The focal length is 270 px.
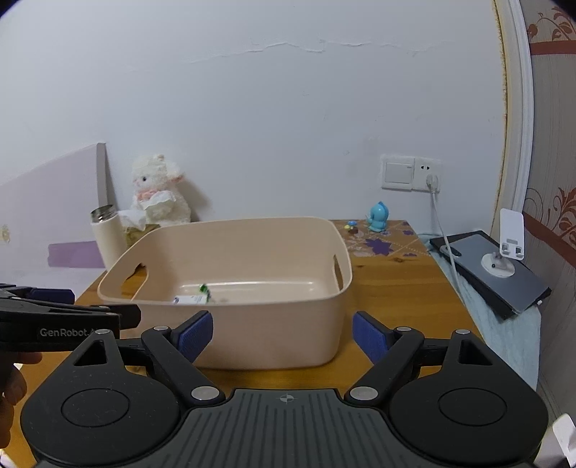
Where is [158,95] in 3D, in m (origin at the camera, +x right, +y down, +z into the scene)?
(-0.341, -0.412, 0.558)

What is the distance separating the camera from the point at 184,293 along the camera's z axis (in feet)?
1.44

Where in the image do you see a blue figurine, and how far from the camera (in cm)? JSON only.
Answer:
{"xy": [378, 216], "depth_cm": 60.2}

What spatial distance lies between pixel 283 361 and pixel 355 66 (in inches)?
24.48

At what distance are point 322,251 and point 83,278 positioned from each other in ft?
2.69

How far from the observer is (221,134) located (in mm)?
611

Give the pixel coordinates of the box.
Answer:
(189, 299)

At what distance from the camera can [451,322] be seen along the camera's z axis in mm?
341

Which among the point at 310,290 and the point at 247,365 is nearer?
the point at 247,365

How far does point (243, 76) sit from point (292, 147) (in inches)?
8.64

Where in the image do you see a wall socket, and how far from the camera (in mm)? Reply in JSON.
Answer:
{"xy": [424, 174], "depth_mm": 616}

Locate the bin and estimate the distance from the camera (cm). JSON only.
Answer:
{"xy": [270, 331], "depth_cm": 25.1}

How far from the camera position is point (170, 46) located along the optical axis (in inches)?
19.26

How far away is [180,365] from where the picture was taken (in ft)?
0.22

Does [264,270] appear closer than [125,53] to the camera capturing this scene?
Yes

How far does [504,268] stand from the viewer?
490 millimetres

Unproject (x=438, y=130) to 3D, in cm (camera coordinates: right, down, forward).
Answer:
(38.4, -31.1, 55.7)

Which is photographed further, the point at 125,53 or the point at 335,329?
the point at 125,53

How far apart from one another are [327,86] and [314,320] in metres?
0.54

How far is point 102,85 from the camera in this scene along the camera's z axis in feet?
1.74

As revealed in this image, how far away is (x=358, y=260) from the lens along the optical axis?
51.4 cm

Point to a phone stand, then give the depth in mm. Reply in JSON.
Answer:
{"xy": [497, 266], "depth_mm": 497}
